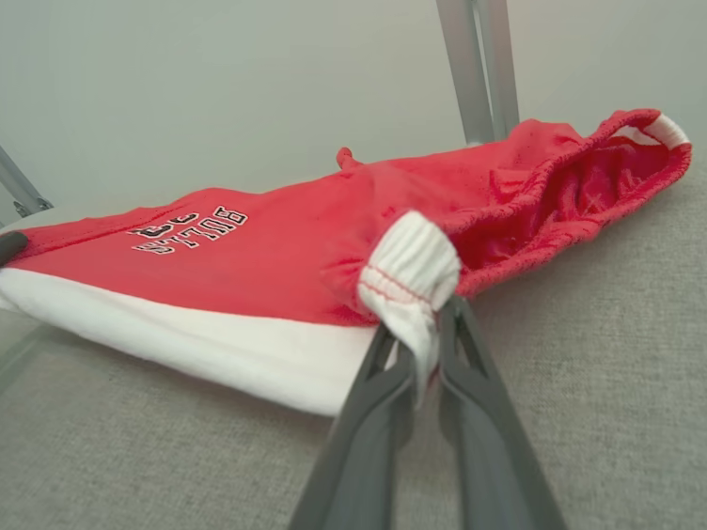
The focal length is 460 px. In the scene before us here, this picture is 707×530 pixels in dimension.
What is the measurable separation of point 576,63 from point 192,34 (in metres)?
0.513

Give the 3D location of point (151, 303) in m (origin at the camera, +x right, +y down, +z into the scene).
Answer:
(-0.082, 0.016, 0.203)

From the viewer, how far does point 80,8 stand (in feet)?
2.390

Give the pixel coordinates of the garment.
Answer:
(296,244)

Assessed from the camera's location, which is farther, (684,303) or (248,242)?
(248,242)

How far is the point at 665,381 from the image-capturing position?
0.135 m

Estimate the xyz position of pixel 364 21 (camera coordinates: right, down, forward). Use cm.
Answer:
(1.5, -29.3, 56.4)

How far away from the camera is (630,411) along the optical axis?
5.18 inches

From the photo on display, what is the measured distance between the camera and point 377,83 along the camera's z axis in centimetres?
60.7

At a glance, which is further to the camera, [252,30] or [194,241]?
[252,30]

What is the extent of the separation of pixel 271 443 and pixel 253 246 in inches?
4.07

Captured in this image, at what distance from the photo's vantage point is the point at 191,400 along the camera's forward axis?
0.201m

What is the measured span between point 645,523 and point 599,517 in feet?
0.036

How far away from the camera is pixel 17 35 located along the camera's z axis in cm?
81.7

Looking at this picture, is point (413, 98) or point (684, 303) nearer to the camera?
point (684, 303)

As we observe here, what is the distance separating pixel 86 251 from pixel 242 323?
137 mm

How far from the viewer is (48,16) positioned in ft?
2.501

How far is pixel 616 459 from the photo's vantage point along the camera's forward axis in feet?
0.402
